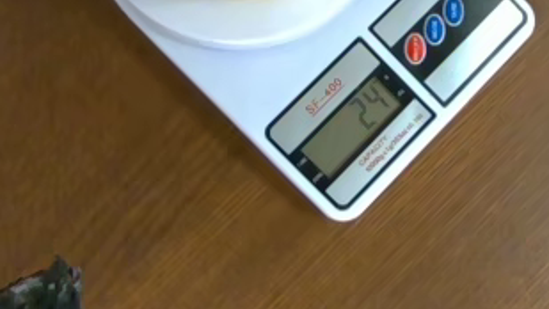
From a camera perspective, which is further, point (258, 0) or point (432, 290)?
point (432, 290)

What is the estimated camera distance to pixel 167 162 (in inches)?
12.08

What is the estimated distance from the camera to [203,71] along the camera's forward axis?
0.938ft

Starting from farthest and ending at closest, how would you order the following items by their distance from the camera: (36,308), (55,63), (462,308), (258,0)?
(55,63) → (462,308) → (258,0) → (36,308)

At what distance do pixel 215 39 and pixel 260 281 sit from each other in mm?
121

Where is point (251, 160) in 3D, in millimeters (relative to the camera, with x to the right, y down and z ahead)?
(-11, 3, 304)

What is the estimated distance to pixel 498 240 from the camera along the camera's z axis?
0.290 m

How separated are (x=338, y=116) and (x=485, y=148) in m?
0.083

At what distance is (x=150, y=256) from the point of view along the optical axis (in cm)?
30.3

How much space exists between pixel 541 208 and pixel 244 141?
0.159 m

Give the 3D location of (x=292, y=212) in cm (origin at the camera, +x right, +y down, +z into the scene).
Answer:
(1.0, 2.9, 30.0)

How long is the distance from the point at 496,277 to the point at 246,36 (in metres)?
0.175

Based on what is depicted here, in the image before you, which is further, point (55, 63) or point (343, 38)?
point (55, 63)

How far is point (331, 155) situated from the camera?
0.283 metres

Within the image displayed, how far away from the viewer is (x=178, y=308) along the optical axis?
300 millimetres

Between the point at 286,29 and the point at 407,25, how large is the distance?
62mm

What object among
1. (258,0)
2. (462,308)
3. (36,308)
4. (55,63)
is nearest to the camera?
(36,308)

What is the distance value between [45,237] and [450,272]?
204 millimetres

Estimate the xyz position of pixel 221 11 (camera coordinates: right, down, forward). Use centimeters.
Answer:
(-2.4, -6.7, 27.2)

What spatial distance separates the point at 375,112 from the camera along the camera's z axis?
0.283m

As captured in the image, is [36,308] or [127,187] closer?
[36,308]

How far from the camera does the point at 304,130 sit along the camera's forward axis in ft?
0.927

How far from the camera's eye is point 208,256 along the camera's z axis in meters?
0.301
